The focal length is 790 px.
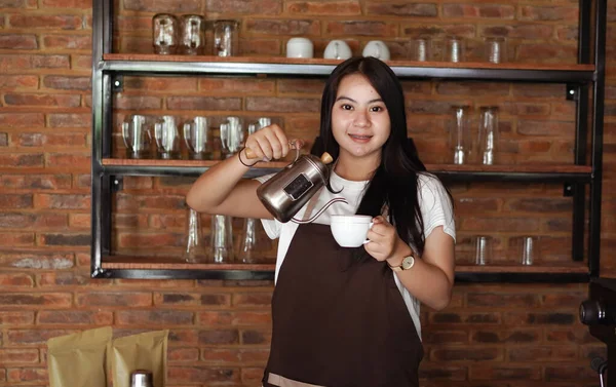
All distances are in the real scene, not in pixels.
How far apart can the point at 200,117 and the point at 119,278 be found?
0.60 m

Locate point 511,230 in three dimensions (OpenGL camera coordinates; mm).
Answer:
(723, -131, -2799)

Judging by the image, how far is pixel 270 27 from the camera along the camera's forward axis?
106 inches

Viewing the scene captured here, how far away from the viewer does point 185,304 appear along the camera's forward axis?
2729mm

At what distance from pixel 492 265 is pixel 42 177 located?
154 cm

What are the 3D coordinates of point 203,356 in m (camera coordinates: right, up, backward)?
(-0.36, -0.57, -2.74)

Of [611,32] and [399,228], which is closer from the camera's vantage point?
[399,228]

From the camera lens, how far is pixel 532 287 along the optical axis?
281cm

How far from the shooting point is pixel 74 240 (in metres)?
2.69

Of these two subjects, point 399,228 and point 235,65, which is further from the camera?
point 235,65

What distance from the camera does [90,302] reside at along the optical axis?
8.84 feet

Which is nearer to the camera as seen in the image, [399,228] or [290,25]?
[399,228]

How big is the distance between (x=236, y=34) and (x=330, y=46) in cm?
31

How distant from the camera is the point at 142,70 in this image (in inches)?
97.6

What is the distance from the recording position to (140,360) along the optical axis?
51.6 inches

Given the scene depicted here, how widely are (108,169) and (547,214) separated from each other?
1.53 m

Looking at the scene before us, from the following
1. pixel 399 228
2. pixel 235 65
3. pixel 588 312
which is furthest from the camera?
pixel 235 65

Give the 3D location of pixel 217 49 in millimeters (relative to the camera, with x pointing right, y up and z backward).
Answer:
(-295, 466, -2561)

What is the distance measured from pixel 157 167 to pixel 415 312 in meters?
1.08

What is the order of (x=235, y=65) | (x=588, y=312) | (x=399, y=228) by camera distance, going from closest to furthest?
(x=588, y=312) < (x=399, y=228) < (x=235, y=65)

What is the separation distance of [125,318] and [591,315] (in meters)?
1.77

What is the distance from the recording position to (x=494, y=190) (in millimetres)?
2793

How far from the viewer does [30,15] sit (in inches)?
104
